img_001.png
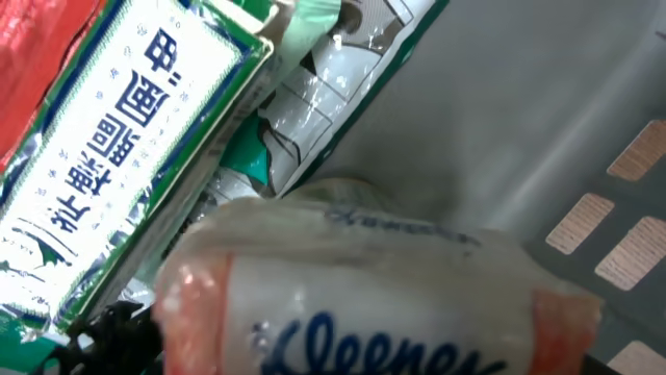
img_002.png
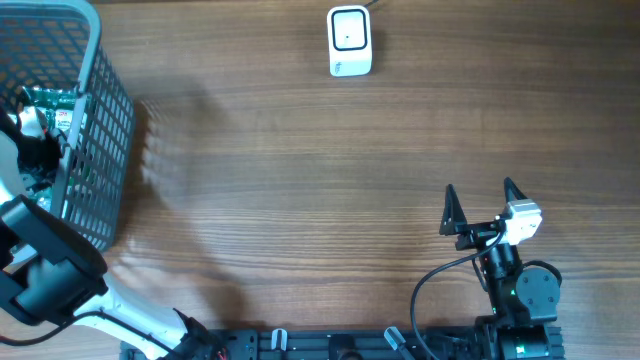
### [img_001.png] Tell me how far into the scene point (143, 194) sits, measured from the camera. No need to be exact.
Point (143, 194) appears at a camera distance of 0.08 m.

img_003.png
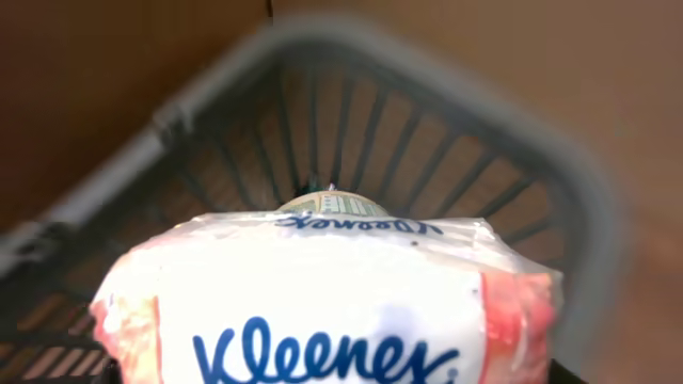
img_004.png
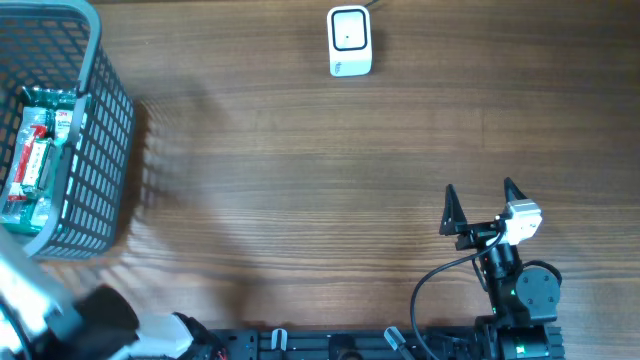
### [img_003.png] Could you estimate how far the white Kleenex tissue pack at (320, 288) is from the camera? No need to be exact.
The depth of the white Kleenex tissue pack at (320, 288) is 0.06 m.

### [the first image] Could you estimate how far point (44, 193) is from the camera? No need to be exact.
The camera depth at point (44, 193) is 0.08 m.

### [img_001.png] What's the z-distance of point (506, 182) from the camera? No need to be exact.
Point (506, 182) appears at a camera distance of 0.15 m.

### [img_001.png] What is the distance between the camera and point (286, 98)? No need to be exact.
Along the camera's viewing axis, point (286, 98) is 0.12 m out.

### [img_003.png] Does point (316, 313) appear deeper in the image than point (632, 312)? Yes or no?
No

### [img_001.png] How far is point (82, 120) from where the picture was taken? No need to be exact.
The camera is separated from point (82, 120) by 0.07 m.

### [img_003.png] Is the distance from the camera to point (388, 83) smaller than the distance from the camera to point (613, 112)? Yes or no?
Yes

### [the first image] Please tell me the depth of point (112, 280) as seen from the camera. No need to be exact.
The camera is separated from point (112, 280) by 0.09 m.

